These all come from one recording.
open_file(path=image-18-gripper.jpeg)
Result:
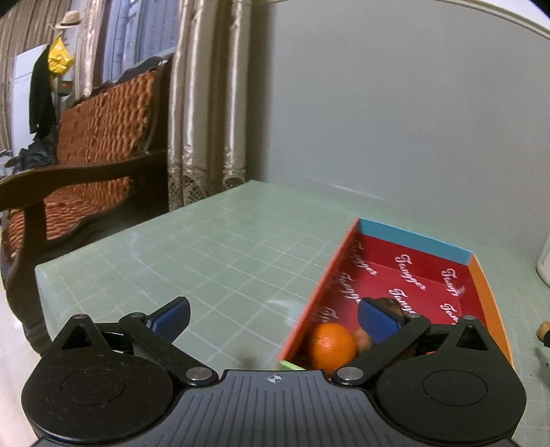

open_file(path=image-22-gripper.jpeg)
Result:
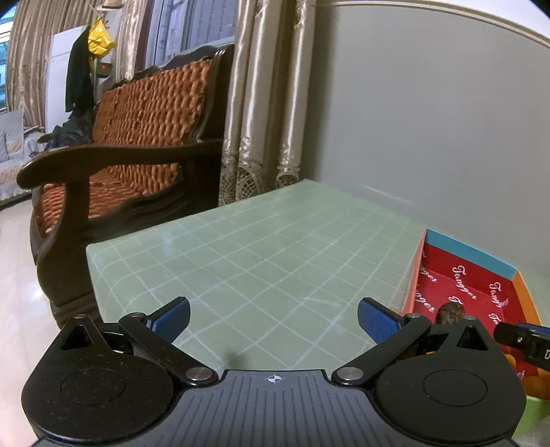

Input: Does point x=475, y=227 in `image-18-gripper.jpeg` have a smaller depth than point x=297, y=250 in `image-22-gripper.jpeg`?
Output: nope
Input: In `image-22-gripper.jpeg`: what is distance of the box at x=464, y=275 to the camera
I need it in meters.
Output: 0.288 metres
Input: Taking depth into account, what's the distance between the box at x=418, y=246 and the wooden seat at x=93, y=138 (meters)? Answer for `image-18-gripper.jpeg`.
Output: 1.277 metres
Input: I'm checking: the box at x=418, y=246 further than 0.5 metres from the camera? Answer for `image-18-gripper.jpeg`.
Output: nope
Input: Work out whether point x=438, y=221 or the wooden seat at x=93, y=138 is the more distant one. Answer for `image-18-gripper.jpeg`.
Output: the wooden seat at x=93, y=138
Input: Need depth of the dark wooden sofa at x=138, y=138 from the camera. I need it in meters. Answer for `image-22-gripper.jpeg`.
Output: 0.937 metres
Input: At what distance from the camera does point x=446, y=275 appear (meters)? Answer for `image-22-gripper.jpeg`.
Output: 0.304 metres
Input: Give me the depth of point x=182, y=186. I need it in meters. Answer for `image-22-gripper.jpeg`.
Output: 0.737 metres
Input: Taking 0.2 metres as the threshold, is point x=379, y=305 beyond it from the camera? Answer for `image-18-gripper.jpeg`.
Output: nope
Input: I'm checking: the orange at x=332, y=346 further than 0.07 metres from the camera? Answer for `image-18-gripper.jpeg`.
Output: yep
